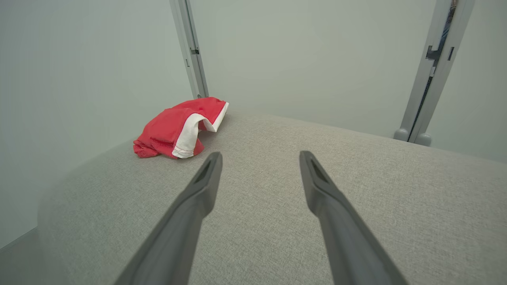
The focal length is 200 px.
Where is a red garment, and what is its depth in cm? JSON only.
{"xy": [168, 137], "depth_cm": 37.6}
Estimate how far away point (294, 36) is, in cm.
73.4
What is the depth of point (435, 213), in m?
0.223
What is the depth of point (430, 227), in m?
0.210
